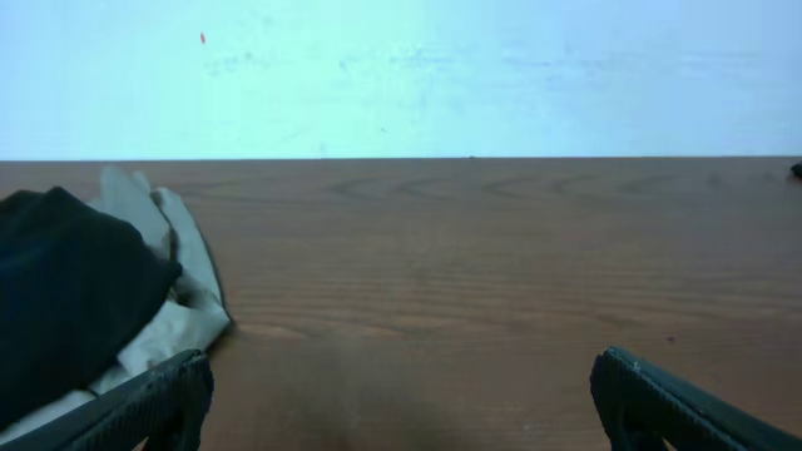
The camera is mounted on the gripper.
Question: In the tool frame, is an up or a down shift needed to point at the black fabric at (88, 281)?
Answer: down

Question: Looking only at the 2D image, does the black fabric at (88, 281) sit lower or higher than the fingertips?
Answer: higher

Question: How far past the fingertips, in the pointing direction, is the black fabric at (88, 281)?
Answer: ~137 mm

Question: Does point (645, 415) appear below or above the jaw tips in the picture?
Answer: below

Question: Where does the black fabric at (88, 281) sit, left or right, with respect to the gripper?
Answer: left

